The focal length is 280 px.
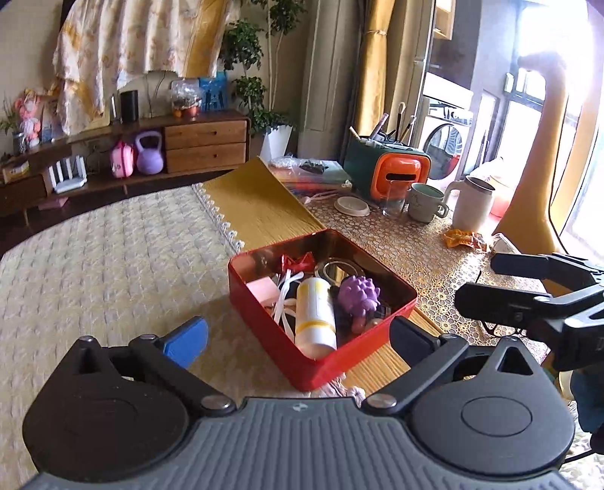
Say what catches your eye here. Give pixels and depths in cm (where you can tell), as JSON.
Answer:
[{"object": "window", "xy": [581, 158]}, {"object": "red tin", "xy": [272, 339], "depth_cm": 28.9}]

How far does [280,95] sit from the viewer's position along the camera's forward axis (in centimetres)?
169.7

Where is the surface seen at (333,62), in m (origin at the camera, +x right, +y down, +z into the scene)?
(0.211, -1.170, 1.454)

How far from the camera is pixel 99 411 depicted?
43 mm

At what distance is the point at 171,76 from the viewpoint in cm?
147.4

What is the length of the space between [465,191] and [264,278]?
1.678 ft

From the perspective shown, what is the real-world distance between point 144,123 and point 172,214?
4.287ft

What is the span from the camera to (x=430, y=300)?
1.372 ft

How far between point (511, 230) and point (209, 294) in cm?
106.1

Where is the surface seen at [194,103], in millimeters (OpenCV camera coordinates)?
(-641, -912, 1489)

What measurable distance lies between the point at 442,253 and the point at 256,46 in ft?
5.295

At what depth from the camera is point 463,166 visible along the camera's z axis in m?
2.266

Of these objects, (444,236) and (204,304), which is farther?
(444,236)

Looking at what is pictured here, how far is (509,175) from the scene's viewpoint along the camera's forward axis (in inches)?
82.86

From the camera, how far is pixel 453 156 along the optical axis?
199.8cm

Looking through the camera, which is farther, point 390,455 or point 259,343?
point 259,343

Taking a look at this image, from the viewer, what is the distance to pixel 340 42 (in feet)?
4.524

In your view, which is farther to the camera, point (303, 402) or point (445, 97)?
point (445, 97)
